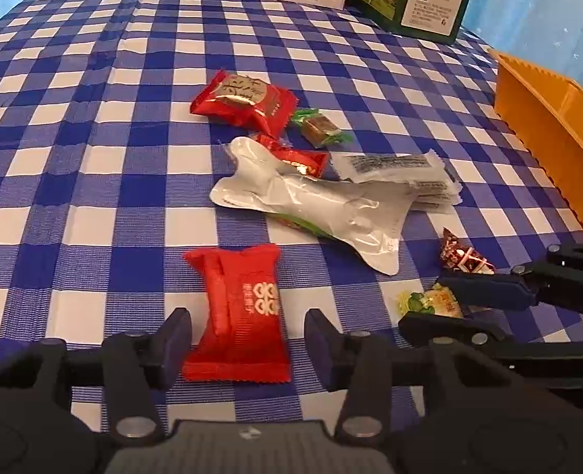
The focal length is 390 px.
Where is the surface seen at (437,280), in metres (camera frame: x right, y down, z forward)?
(0.080, 0.024, 0.200)

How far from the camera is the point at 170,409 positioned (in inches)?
5.63

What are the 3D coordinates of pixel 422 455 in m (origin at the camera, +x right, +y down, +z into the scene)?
(0.022, 0.035, 0.053)

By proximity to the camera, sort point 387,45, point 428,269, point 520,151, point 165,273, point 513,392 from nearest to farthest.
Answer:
point 513,392 < point 165,273 < point 428,269 < point 520,151 < point 387,45

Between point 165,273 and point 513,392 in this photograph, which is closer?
point 513,392

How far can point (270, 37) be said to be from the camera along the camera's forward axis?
1.240 feet

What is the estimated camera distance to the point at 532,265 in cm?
16.9

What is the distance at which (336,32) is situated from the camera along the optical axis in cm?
42.8

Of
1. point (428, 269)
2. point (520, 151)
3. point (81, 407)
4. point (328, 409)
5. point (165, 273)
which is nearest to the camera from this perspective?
point (81, 407)

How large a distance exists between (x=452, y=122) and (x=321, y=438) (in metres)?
0.36

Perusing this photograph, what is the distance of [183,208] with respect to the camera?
0.691 ft

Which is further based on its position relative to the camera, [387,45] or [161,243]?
[387,45]

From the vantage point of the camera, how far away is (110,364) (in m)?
0.08

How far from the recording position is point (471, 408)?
0.209 feet

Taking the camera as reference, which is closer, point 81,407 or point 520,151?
point 81,407

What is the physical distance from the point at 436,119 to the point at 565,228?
16.2 cm

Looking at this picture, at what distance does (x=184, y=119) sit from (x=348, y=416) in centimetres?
24.3

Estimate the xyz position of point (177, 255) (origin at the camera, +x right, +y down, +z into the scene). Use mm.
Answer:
(-58, 10, 191)

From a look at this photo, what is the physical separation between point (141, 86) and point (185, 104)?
0.04 metres

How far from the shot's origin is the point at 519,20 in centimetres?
72.3

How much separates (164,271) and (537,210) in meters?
0.30

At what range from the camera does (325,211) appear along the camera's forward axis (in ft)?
0.68

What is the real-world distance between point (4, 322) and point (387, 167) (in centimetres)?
23.4
